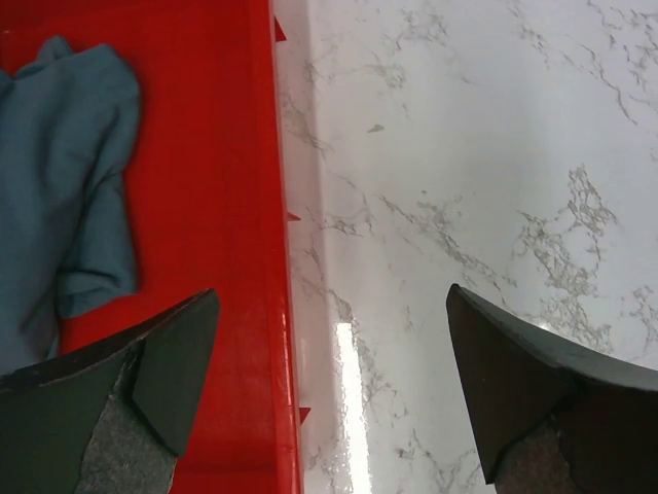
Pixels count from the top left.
- To push the red tray at (207, 206) aside, should the gripper travel along the right or left part of the frame?
- Left
- Which side of the red tray at (207, 206) would you tap to send it away from the middle of the picture, left or right?
- Right
